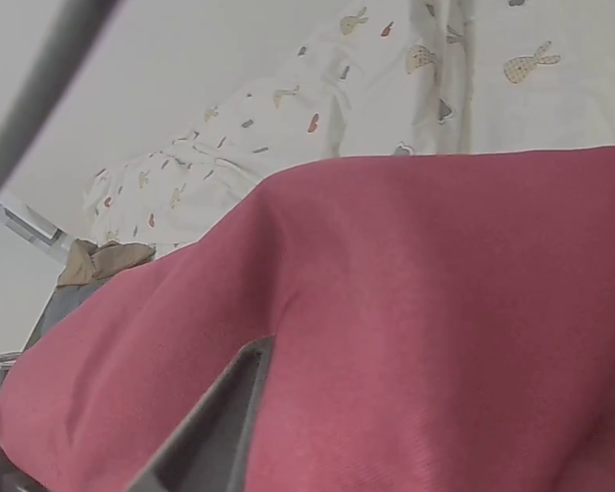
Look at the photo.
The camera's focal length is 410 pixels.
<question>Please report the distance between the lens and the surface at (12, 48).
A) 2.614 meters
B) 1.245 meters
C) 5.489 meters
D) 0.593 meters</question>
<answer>B) 1.245 meters</answer>
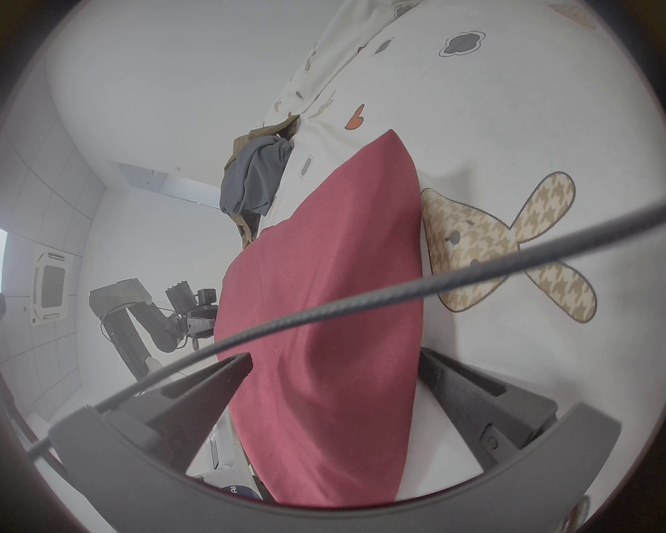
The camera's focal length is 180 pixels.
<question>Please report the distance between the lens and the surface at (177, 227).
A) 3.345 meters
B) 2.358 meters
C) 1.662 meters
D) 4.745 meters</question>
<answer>B) 2.358 meters</answer>
